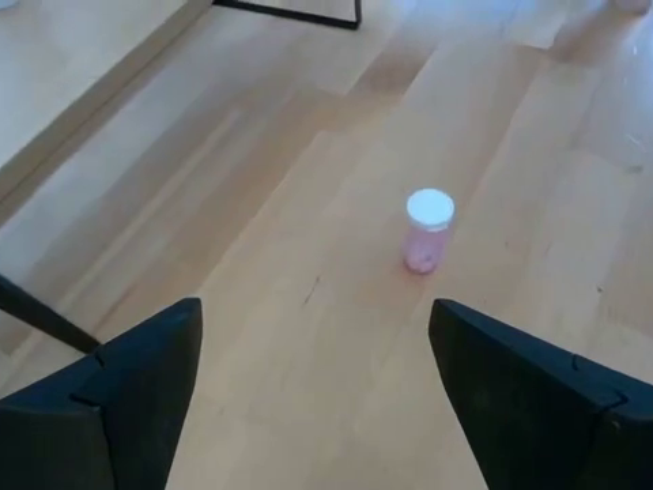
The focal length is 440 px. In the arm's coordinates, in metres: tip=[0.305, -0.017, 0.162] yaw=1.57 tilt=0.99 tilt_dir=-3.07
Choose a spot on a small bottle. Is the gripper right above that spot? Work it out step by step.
Small bottle: pixel (429, 203)
Spot straight below the gripper: (329, 463)
Offset right in the image ≈ 0.068 m
Offset up in the image ≈ 0.124 m
Image right, in the arm's axes = (cos(yaw), sin(yaw)) = (cos(1.57), sin(1.57)) = (0.001, 1.000)
Image up, in the arm's axes = (-sin(yaw), cos(yaw)) = (-1.000, 0.001)
Move = offset right × image right + offset up × image up = 0.068 × (0.001, 1.000) + 0.124 × (-1.000, 0.001) = (-0.124, 0.068) m
Target = tip + move = (0.305, -0.017) + (-0.124, 0.068) = (0.181, 0.051) m
Distance to move = √((-0.124)² + 0.068²) = 0.141 m
Lined up (within 0.02 m)? 0.141 ≥ 0.02, so no
